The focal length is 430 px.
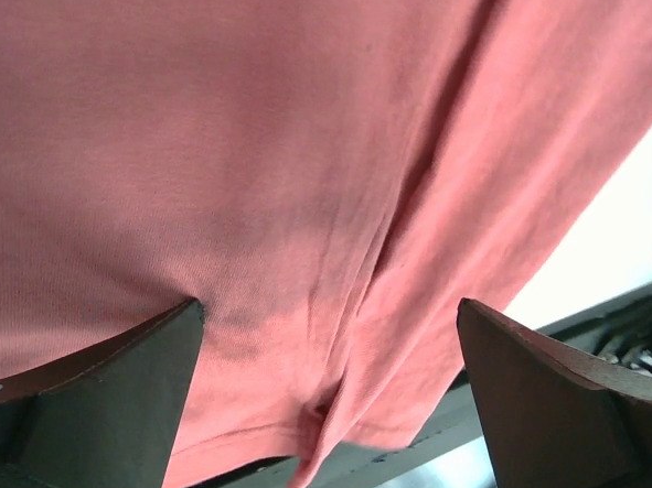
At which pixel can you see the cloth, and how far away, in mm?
[308, 185], 115 mm

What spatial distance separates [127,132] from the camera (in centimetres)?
8.9

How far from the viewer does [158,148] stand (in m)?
0.094

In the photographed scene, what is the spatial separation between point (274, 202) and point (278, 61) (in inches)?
1.38

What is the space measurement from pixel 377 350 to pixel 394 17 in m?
0.126

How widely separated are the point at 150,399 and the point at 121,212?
0.047m

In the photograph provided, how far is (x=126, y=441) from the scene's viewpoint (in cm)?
9.3

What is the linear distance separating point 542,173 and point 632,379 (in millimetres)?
100

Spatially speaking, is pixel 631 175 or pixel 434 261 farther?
pixel 631 175

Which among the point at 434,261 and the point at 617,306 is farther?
the point at 617,306

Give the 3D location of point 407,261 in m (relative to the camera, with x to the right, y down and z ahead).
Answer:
(0.029, 0.007, 0.153)

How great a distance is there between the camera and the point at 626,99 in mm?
159

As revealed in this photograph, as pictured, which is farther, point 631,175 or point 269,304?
point 631,175

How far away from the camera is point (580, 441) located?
0.071 m

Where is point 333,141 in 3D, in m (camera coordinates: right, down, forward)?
(0.002, -0.026, 0.111)

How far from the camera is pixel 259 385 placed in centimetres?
16.1

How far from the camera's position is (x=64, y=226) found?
0.097 metres

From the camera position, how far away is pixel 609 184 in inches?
8.42
